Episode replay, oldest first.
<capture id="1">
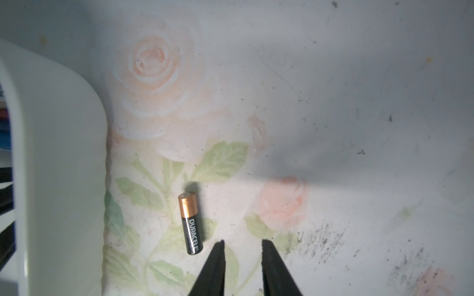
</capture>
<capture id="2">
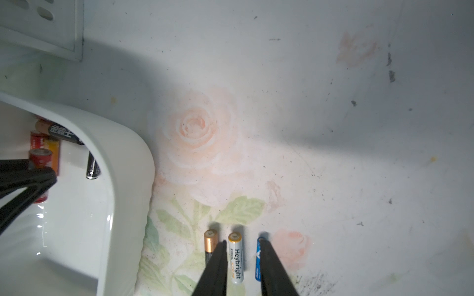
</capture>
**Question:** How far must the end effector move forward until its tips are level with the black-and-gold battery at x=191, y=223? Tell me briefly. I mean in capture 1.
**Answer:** It's 3.5 centimeters.

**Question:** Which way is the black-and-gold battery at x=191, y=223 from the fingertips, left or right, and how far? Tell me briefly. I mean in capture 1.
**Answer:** I'd say 3.9 centimeters to the left.

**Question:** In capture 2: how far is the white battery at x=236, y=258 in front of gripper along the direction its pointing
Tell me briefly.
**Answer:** The white battery at x=236, y=258 is 4.4 centimeters ahead.

